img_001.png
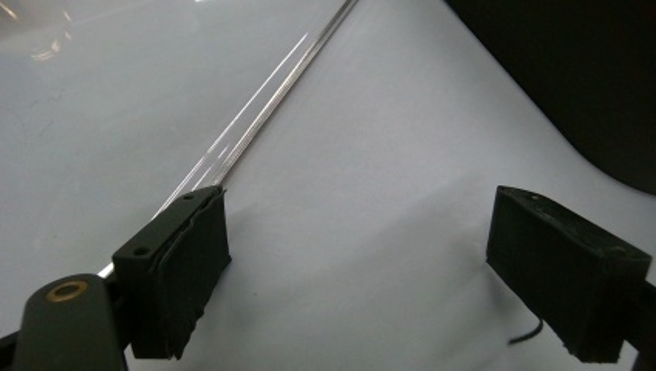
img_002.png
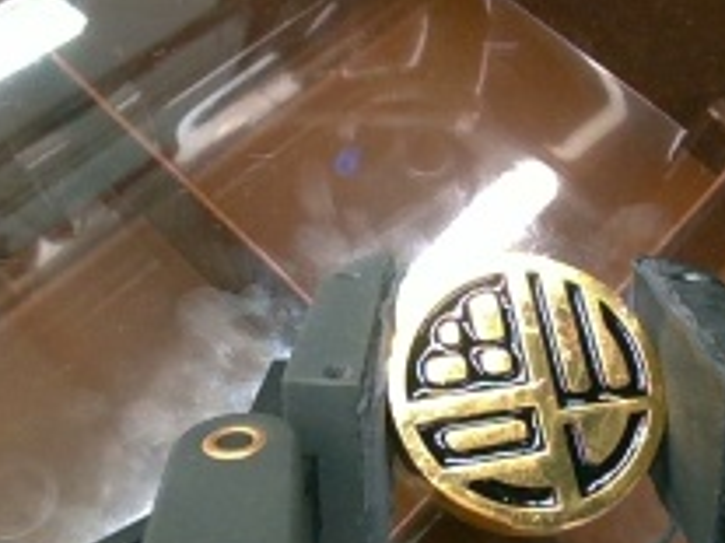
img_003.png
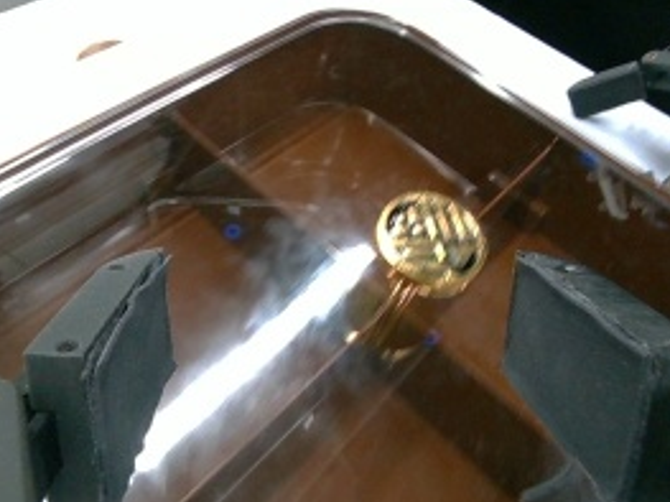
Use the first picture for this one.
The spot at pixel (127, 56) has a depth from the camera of 13.0 cm.
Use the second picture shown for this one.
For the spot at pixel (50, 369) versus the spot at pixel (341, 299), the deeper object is the spot at pixel (50, 369).
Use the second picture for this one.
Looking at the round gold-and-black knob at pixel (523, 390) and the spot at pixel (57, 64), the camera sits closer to the round gold-and-black knob at pixel (523, 390).
